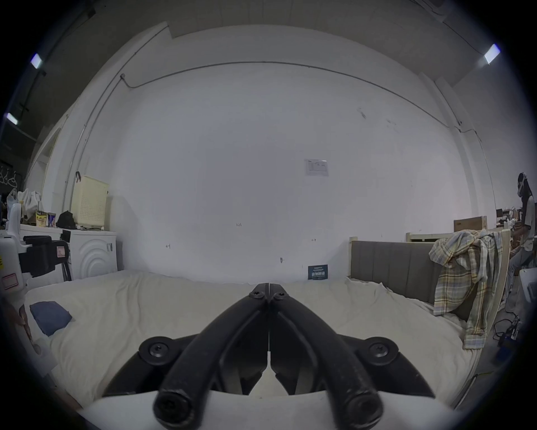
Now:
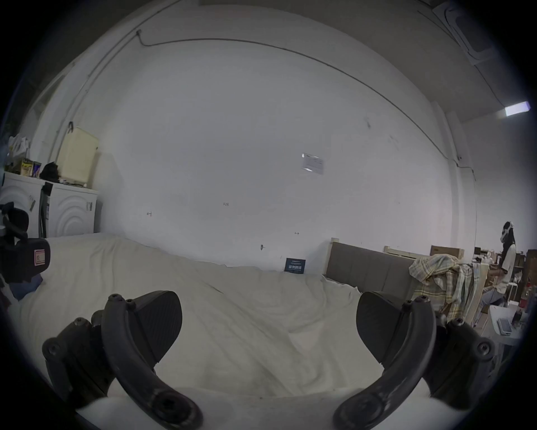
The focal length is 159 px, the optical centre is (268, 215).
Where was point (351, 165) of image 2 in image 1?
[355, 160]
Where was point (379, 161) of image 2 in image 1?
[382, 149]
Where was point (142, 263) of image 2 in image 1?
[167, 292]
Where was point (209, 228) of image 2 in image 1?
[227, 250]
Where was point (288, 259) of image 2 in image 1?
[310, 267]
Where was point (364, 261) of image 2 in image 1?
[385, 254]
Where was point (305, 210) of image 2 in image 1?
[318, 215]
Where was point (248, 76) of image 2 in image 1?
[234, 97]
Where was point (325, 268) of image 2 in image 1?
[348, 269]
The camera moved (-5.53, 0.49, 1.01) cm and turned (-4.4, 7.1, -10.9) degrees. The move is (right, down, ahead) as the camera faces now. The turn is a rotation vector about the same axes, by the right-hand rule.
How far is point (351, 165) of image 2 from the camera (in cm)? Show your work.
Same point in image 1: (355, 160)
Lens distortion: too large to triangulate
Estimated depth ≈ 142.8 cm
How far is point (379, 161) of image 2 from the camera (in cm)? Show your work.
Same point in image 1: (382, 149)
Lens distortion: too large to triangulate
Estimated depth ≈ 151.0 cm
